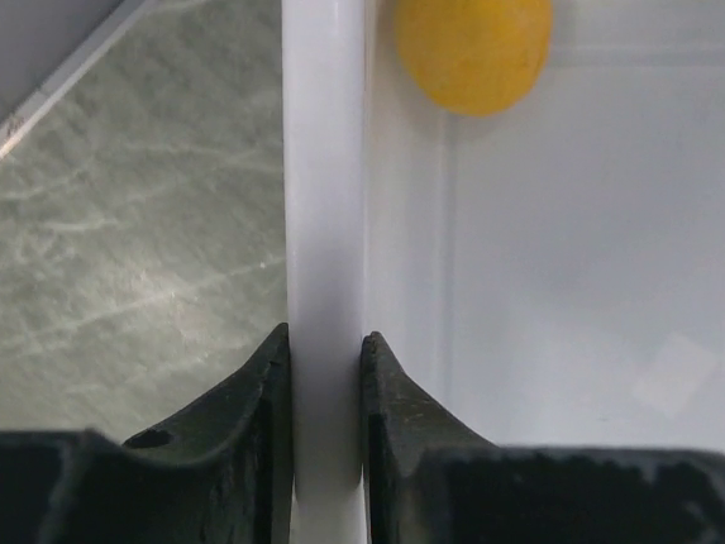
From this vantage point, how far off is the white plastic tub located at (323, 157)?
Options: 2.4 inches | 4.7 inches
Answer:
4.7 inches
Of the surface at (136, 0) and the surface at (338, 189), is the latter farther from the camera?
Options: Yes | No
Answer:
No
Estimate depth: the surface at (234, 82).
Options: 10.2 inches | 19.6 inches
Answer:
10.2 inches
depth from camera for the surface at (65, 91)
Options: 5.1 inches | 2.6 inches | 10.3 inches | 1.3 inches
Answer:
10.3 inches
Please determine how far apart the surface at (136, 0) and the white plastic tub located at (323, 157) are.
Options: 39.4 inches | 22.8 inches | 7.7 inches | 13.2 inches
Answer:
7.7 inches
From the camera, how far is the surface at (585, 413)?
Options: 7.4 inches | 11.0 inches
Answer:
11.0 inches
